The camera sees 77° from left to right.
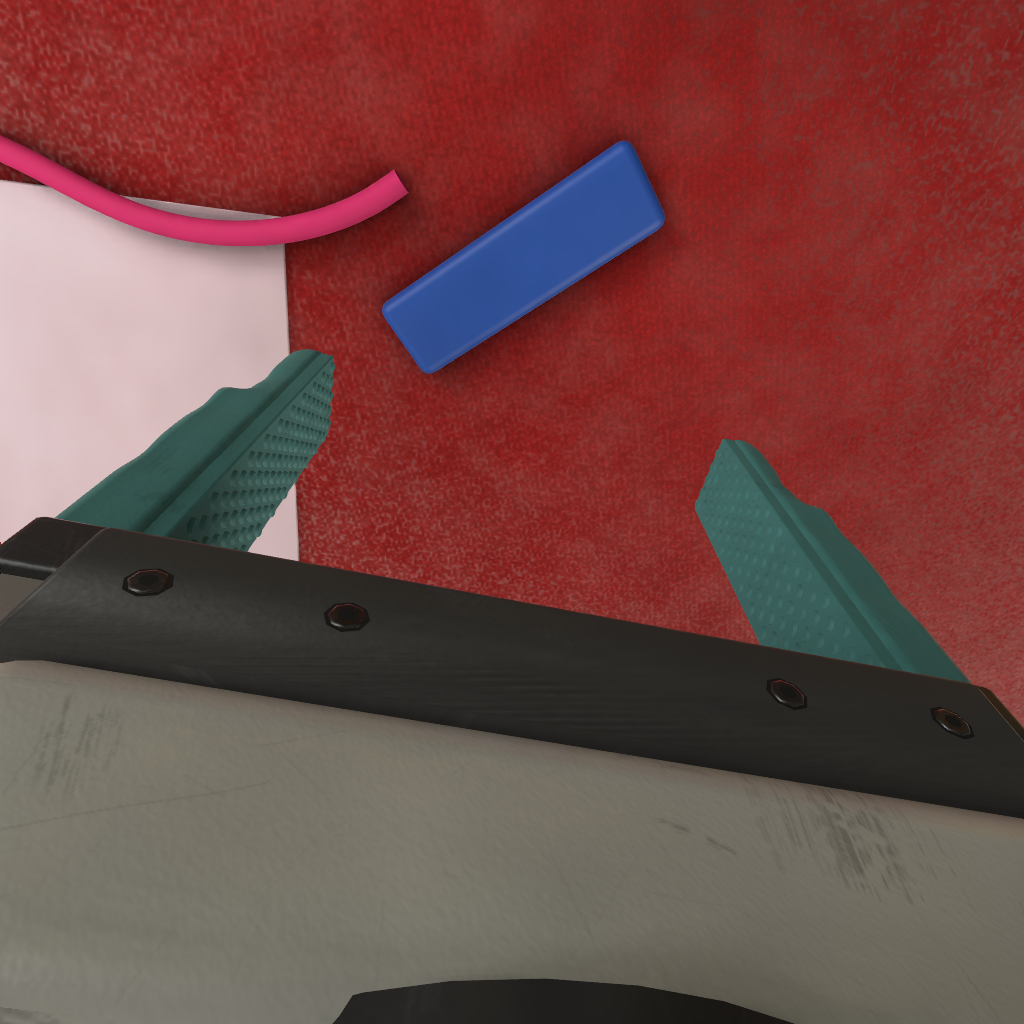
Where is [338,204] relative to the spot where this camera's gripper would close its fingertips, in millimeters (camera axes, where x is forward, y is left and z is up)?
(233, 117, 179)

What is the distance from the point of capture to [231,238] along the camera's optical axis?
424mm

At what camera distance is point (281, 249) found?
441mm

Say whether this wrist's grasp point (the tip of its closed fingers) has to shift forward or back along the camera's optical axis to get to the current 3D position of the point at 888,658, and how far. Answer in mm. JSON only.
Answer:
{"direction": "back", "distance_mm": 80}

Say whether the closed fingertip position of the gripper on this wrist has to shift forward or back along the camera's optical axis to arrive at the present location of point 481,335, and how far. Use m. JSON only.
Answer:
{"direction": "forward", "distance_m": 0.273}

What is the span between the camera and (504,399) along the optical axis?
1.628ft

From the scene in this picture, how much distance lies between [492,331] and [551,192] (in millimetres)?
97

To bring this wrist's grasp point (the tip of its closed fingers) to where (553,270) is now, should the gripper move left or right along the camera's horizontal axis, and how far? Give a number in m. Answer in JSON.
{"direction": "right", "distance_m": 0.025}

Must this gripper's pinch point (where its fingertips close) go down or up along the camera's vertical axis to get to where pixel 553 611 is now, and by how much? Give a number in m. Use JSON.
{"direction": "down", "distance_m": 0.034}

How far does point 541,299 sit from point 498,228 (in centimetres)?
5.4

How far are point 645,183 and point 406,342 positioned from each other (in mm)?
191

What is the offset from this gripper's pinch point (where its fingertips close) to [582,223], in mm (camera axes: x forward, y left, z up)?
(236, -43, 168)

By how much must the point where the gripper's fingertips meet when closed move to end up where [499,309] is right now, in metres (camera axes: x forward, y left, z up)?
(0.263, 0.012, 0.120)

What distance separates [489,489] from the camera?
534mm

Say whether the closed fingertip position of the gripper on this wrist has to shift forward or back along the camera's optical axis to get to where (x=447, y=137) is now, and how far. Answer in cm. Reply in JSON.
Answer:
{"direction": "forward", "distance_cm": 22.7}

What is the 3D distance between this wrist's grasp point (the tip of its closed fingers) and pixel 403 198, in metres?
0.318

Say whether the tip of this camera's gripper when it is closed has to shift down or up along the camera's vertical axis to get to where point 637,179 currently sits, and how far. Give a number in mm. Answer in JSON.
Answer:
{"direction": "up", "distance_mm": 191}

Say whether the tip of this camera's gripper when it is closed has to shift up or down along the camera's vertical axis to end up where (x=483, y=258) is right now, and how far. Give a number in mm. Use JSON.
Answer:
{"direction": "up", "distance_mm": 149}

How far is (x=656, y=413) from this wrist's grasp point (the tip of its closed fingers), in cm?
34.0

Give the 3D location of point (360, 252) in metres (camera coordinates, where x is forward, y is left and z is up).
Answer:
(0.445, 0.106, 0.181)
